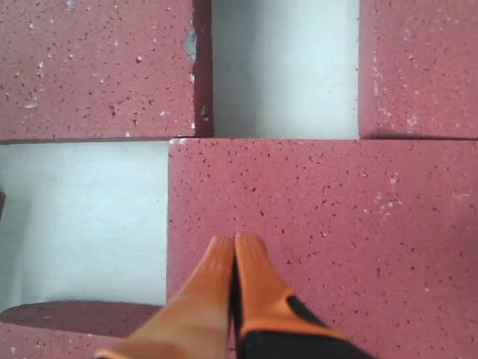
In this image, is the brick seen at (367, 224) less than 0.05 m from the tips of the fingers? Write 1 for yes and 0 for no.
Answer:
0
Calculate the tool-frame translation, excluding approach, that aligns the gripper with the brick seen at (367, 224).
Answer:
right by 0.070 m / down by 0.026 m
